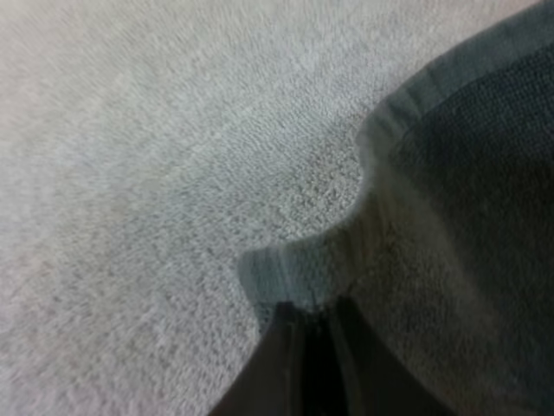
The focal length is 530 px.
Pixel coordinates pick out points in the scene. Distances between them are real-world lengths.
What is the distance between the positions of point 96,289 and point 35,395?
0.152 feet

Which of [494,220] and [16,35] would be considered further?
[16,35]

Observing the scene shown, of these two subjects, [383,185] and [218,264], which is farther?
[218,264]

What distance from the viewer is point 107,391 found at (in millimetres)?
204

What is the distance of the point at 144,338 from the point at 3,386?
2.37 inches

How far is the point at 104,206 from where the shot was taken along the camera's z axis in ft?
0.747

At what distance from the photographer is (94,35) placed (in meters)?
0.255

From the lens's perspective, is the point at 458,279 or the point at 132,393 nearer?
the point at 458,279

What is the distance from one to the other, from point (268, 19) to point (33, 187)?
5.11 inches

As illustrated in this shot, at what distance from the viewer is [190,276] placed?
0.697ft

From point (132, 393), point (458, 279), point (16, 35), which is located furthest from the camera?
point (16, 35)

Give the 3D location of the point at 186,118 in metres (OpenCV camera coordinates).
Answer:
(-0.045, -0.044, 0.234)

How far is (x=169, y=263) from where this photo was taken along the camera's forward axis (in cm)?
21.5

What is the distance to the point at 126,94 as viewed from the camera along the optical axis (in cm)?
24.3

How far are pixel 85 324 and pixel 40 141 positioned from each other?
0.291 feet

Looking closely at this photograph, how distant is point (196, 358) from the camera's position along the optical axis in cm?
20.2

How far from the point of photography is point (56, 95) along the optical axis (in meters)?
0.249

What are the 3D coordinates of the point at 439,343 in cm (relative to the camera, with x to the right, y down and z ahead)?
(3.6, 3.0, 12.7)

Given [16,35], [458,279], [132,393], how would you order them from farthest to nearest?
[16,35], [132,393], [458,279]

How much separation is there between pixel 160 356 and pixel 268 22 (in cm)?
15.3

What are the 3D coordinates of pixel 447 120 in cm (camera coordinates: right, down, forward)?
(4.3, -2.6, 14.2)

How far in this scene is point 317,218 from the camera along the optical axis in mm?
211

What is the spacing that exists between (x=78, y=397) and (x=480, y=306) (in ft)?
0.512
